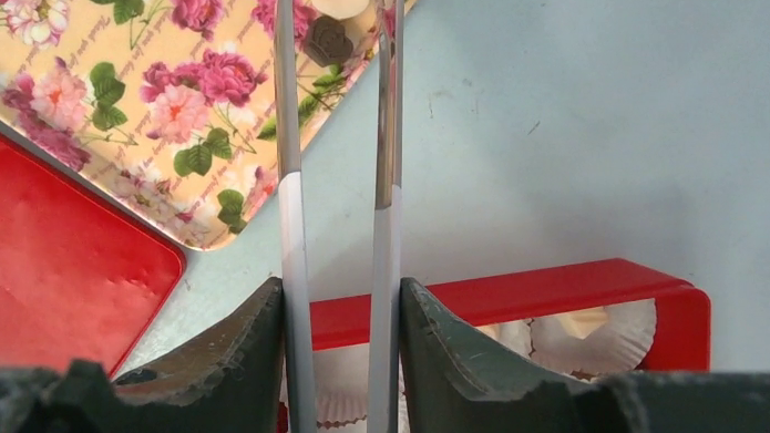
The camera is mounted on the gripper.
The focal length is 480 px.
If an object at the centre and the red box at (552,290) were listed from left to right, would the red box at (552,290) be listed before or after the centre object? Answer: after
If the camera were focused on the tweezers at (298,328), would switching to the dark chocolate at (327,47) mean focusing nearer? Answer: no
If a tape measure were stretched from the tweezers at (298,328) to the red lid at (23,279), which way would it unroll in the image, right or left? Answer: left
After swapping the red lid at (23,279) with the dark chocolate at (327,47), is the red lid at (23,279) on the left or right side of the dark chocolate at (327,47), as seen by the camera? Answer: right
